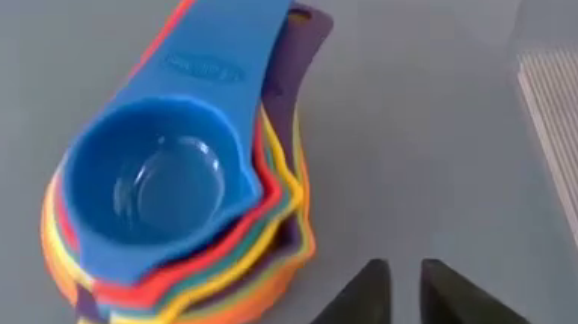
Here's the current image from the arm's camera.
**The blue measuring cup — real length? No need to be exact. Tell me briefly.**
Roughly 95 millimeters.

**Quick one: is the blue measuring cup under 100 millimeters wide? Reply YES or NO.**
YES

